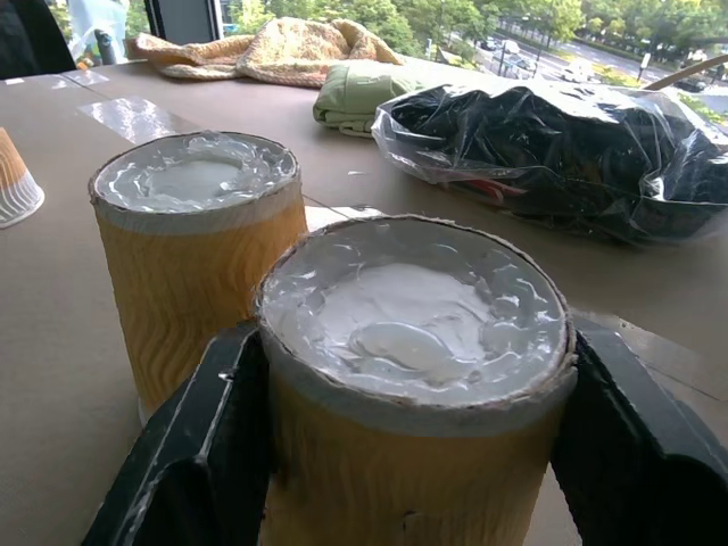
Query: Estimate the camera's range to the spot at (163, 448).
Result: ~58 mm
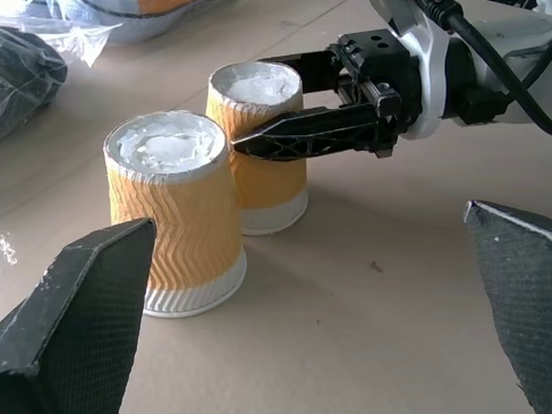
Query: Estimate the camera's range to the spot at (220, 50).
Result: ~464 mm
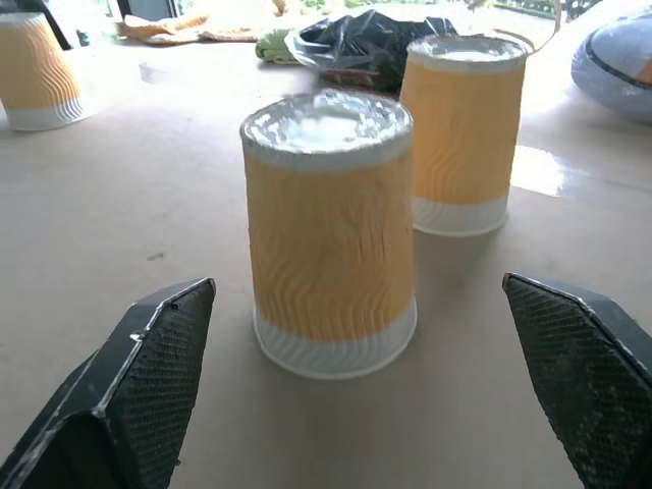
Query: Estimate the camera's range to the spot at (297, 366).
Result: ~151 mm
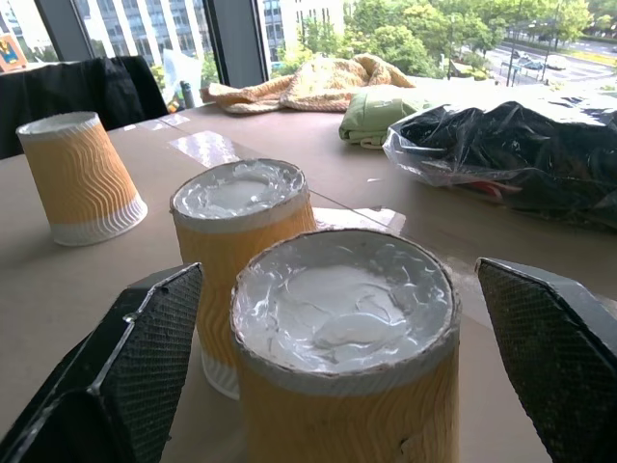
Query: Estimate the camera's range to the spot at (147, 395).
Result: ~67 mm
